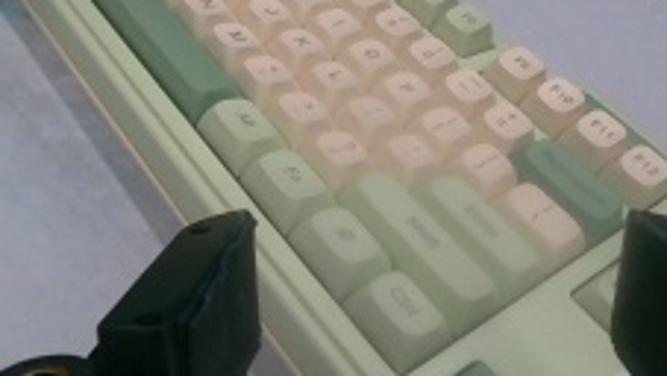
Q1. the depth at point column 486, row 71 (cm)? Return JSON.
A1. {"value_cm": 23.0}

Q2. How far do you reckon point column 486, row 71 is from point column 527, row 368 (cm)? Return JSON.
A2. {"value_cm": 11.7}

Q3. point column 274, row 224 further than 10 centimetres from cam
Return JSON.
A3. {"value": true}

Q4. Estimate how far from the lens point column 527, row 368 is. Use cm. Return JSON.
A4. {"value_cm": 15.1}

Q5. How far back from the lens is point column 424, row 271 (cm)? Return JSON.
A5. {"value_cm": 15.9}

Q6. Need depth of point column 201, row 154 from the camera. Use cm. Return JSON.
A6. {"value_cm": 18.1}

